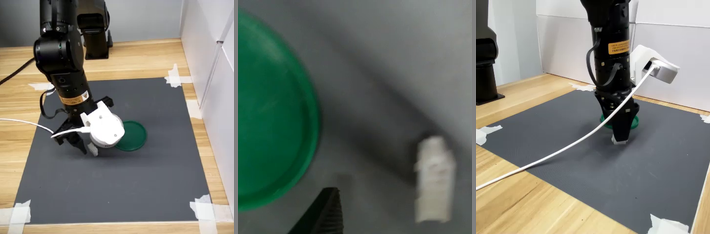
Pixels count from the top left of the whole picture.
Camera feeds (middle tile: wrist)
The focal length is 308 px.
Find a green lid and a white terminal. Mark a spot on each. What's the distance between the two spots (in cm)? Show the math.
Green lid: at (266, 118), depth: about 13.0 cm
White terminal: at (434, 179), depth: about 11.7 cm
Gap in the image plane: about 7.2 cm
Depth gap = 13.0 - 11.7 = 1.3 cm
Total distance = sqrt(gap in the image plane^2 + depth gap^2) = sqrt(7.2^2 + 1.3^2) = 7.3 cm
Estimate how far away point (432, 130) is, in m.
0.134
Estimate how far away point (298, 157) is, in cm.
13.5
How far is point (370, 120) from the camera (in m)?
0.133
